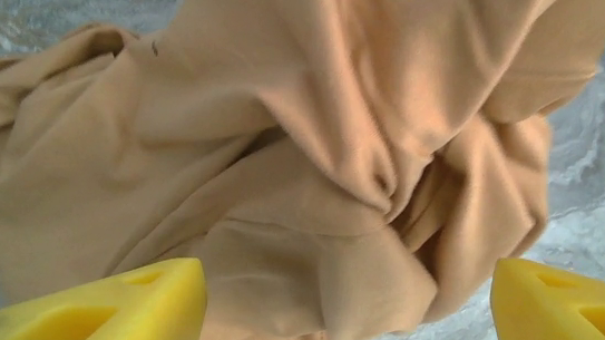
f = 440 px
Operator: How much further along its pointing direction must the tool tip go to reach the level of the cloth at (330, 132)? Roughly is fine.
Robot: 1 in.
